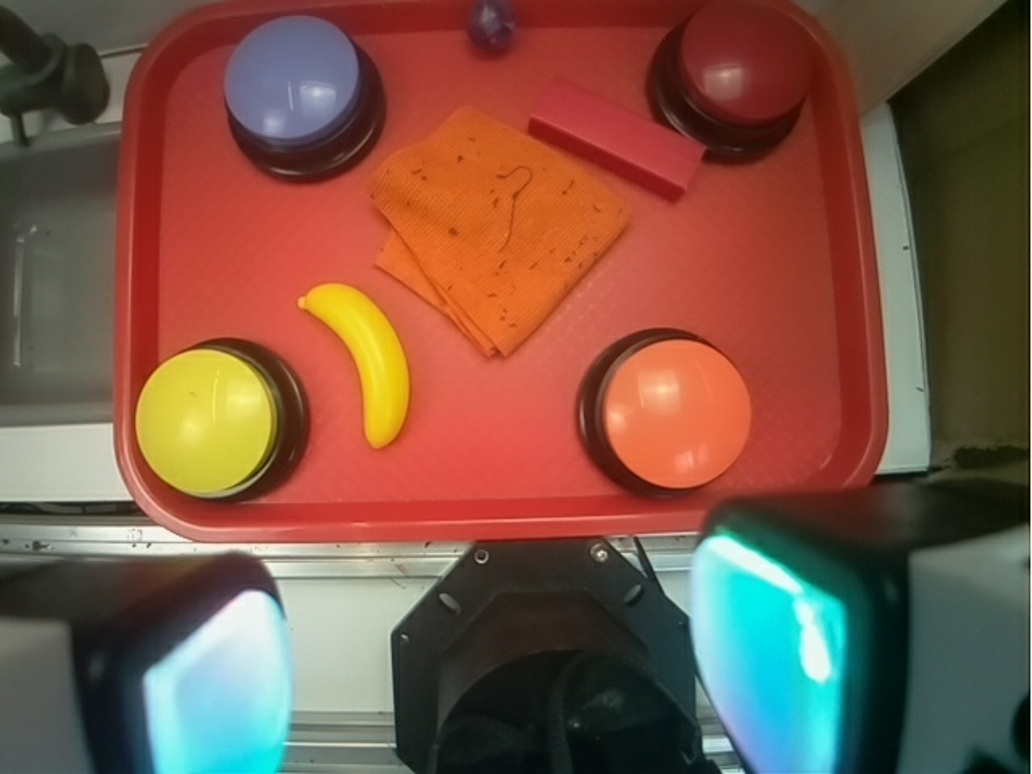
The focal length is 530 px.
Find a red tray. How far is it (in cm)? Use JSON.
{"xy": [484, 468], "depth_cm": 28.1}
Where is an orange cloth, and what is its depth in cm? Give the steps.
Pixel: (500, 226)
Opposite edges: (401, 148), (570, 290)
Size in pixels = √((570 − 401)² + (290 − 148)²) = 221 px
Actual size ≈ 10.9 cm
Depth = focal length × actual size ÷ size in pixels = 530 × 10.9 ÷ 221 = 26.1 cm
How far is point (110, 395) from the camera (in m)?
0.282
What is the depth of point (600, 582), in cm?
25.9
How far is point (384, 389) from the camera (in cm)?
26.0
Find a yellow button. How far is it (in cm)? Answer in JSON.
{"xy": [210, 418], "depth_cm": 24.5}
